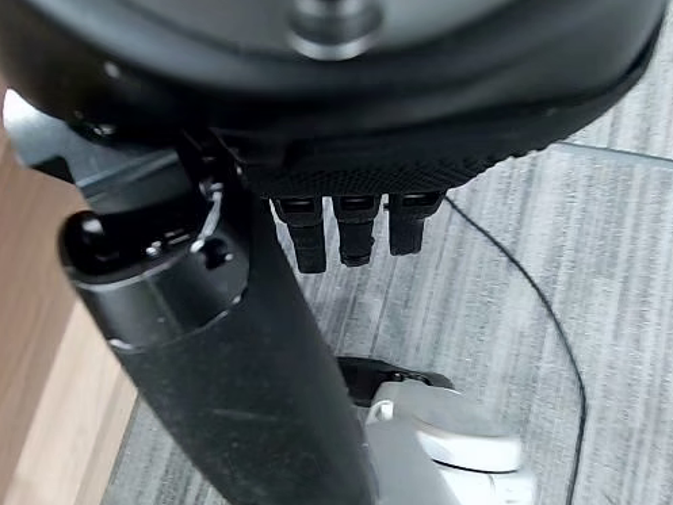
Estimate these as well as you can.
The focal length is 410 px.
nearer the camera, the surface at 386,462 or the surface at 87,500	the surface at 386,462
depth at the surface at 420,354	595 mm
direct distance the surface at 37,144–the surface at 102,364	613 mm
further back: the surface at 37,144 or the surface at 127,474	the surface at 127,474
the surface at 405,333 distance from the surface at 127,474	491 mm
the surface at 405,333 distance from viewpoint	604 mm
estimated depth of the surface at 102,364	565 mm
